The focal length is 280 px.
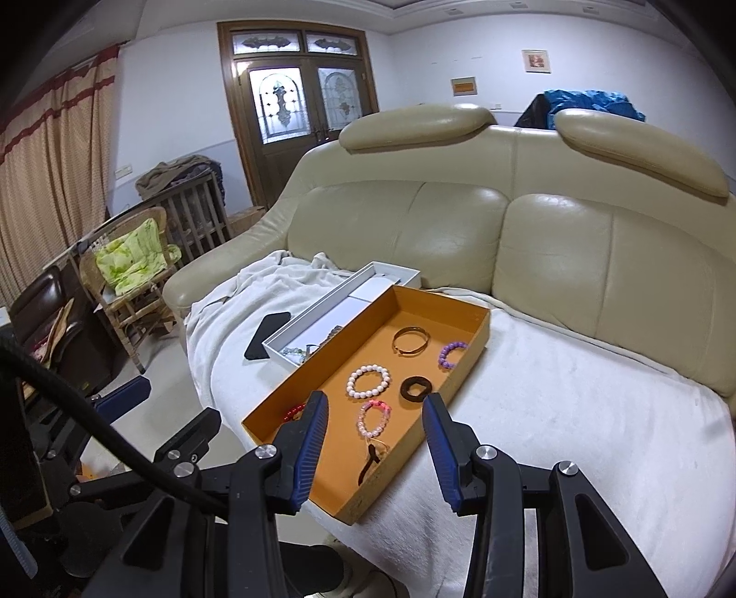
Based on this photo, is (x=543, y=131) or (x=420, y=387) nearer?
(x=420, y=387)

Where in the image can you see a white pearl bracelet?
(369,381)

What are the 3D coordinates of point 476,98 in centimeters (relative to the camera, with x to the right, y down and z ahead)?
(141.8, -307.9, 274.9)

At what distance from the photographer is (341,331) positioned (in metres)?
0.460

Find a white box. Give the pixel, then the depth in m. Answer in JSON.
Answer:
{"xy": [318, 318], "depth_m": 0.593}

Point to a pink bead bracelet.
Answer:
(374, 417)

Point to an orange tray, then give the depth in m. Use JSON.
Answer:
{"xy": [474, 341], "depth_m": 0.383}

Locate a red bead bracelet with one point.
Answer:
(292, 412)

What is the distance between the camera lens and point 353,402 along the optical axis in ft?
1.347

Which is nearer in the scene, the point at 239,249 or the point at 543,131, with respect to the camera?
the point at 543,131

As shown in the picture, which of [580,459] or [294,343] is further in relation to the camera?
[294,343]

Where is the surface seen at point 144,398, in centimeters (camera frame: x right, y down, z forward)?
(-16.9, 5.5, 15.4)

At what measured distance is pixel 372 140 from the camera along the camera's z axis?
774 mm

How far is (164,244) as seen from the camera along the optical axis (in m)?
1.146

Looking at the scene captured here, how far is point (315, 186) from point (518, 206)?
2.506 feet

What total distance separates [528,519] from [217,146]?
3137 mm

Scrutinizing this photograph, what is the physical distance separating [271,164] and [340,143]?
2270 mm

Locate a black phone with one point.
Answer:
(264, 330)

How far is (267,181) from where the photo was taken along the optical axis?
103.63 inches

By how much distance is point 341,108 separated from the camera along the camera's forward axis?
2938 millimetres

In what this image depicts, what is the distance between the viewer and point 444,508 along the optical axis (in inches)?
10.50

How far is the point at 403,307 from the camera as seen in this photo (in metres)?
0.552

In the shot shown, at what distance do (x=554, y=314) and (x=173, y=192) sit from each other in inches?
84.82
